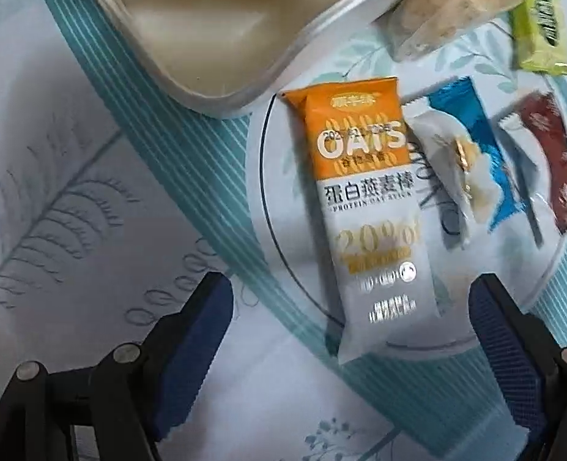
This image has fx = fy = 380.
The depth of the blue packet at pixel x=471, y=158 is fifteen centimetres.
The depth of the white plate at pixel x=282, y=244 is fifteen centimetres.
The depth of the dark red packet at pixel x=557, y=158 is sixteen centimetres.
